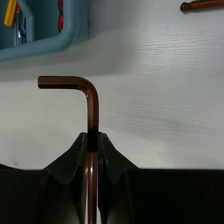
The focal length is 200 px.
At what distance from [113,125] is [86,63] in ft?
0.37

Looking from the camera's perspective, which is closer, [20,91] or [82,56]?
[82,56]

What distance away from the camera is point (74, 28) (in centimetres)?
22.2

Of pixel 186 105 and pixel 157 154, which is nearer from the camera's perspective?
pixel 186 105

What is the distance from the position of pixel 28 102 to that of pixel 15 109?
0.164 ft

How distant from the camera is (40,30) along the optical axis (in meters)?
0.33

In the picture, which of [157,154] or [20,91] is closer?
[157,154]

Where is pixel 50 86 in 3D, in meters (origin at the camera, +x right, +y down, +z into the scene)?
(-0.042, -0.018, 0.133)

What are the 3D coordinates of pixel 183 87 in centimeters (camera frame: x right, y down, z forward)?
(8.7, -3.0, 25.2)

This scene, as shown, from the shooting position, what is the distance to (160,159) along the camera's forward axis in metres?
0.27

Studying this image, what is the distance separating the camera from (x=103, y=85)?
31.2 cm

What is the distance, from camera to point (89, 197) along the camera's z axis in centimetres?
16.4

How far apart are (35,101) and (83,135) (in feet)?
1.00

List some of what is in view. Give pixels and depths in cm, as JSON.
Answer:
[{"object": "dark brown L-shaped hex key", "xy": [92, 101], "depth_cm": 14.1}, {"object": "teal tray", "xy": [48, 39], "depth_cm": 24.2}]

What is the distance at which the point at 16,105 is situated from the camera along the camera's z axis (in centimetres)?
43.8

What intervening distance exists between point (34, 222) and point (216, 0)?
0.27m

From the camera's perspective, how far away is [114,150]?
0.10 m

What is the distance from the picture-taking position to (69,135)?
1.173 feet
